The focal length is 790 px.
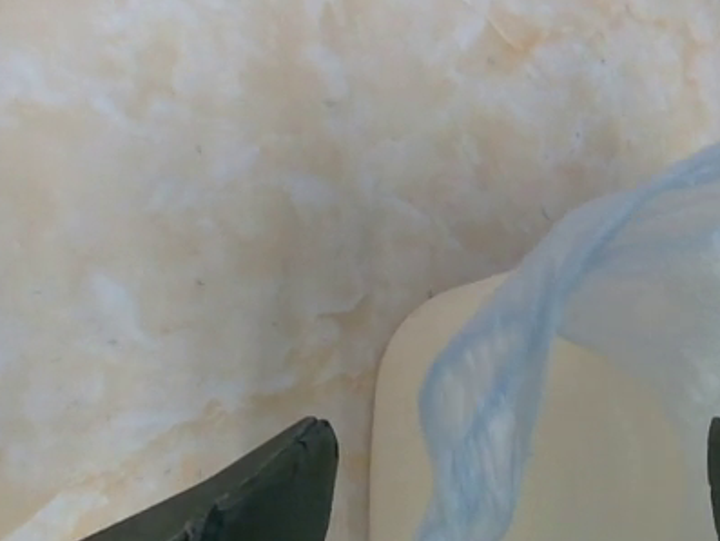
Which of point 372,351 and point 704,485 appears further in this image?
point 372,351

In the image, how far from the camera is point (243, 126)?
0.334 metres

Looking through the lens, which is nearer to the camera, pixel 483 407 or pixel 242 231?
pixel 483 407

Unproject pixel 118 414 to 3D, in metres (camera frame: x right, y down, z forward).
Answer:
(-0.083, 0.051, 0.293)

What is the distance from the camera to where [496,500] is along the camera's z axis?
20.5cm

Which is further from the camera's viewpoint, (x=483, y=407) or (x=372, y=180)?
(x=372, y=180)

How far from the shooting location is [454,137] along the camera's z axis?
387mm

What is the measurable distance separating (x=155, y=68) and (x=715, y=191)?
0.739ft

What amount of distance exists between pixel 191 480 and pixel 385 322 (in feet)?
0.341

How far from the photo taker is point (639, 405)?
0.173m

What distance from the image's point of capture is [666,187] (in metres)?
0.172

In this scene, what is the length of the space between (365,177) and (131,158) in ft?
0.318

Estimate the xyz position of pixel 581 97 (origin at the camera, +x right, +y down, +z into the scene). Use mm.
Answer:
(125, -99, 437)

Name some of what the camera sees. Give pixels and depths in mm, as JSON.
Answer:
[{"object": "bag", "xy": [463, 516], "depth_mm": 206}]

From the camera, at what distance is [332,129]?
353 mm

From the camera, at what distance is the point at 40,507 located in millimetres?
277

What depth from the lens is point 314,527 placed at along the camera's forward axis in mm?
137

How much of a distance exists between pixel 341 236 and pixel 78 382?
0.118m
